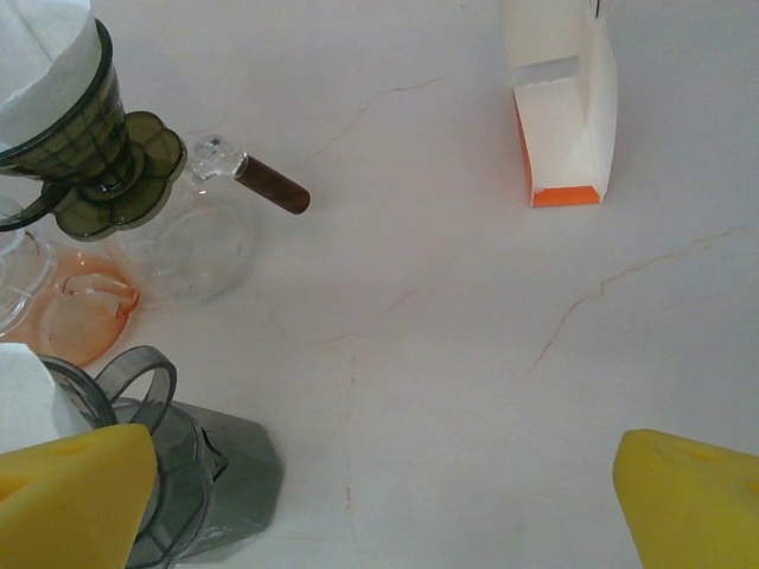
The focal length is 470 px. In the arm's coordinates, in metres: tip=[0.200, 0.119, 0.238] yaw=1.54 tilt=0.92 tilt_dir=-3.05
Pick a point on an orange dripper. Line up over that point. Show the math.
Orange dripper: pixel (83, 314)
Where the gripper would land: (436, 486)
Error right in the picture ≈ -0.289 m
Error up in the picture ≈ 0.129 m
Picture right, in the arm's axes = (cos(yaw), sin(yaw)) = (cos(1.54), sin(1.54)) = (0.031, 1.000)
Picture up, in the arm's axes = (-sin(yaw), cos(yaw)) = (-1.000, 0.031)
Move = error right × picture right + error up × picture up = -0.289 × (0.031, 1.000) + 0.129 × (-1.000, 0.031) = (-0.138, -0.285) m
Target = tip + move = (0.200, 0.119) + (-0.138, -0.285) = (0.062, -0.166) m
Length of the move = √((-0.138)² + (-0.285)²) = 0.317 m
Lined up already (within 0.02 m)? 0.317 ≥ 0.02, so no
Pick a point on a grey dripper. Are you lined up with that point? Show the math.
Grey dripper: pixel (190, 474)
Where the gripper would land: (436, 486)
Error right in the picture ≈ -0.113 m
Error up in the picture ≈ 0.002 m
Picture right, in the arm's axes = (cos(yaw), sin(yaw)) = (cos(1.54), sin(1.54)) = (0.031, 1.000)
Picture up, in the arm's axes = (-sin(yaw), cos(yaw)) = (-1.000, 0.031)
Move = error right × picture right + error up × picture up = -0.113 × (0.031, 1.000) + 0.002 × (-1.000, 0.031) = (-0.006, -0.113) m
Target = tip + move = (0.200, 0.119) + (-0.006, -0.113) = (0.194, 0.006) m
Length of the move = √((-0.006)² + (-0.113)²) = 0.113 m
Lined up (within 0.02 m)? 0.113 ≥ 0.02, so no
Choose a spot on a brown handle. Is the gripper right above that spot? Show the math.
Brown handle: pixel (270, 184)
Where the gripper would land: (436, 486)
Error right in the picture ≈ -0.107 m
Error up in the picture ≈ 0.197 m
Picture right, in the arm's axes = (cos(yaw), sin(yaw)) = (cos(1.54), sin(1.54)) = (0.031, 1.000)
Picture up, in the arm's axes = (-sin(yaw), cos(yaw)) = (-1.000, 0.031)
Move = error right × picture right + error up × picture up = -0.107 × (0.031, 1.000) + 0.197 × (-1.000, 0.031) = (-0.200, -0.101) m
Target = tip + move = (0.200, 0.119) + (-0.200, -0.101) = (0.000, 0.018) m
Length of the move = √((-0.200)² + (-0.101)²) = 0.224 m
Lined up (within 0.02 m)? 0.224 ≥ 0.02, so no
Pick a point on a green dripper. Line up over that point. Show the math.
Green dripper: pixel (89, 148)
Where the gripper would land: (436, 486)
Error right in the picture ≈ -0.165 m
Error up in the picture ≈ 0.154 m
Picture right, in the arm's axes = (cos(yaw), sin(yaw)) = (cos(1.54), sin(1.54)) = (0.031, 1.000)
Picture up, in the arm's axes = (-sin(yaw), cos(yaw)) = (-1.000, 0.031)
Move = error right × picture right + error up × picture up = -0.165 × (0.031, 1.000) + 0.154 × (-1.000, 0.031) = (-0.159, -0.160) m
Target = tip + move = (0.200, 0.119) + (-0.159, -0.160) = (0.041, -0.041) m
Length of the move = √((-0.159)² + (-0.160)²) = 0.226 m
Lined up already (within 0.02 m)? 0.226 ≥ 0.02, so no
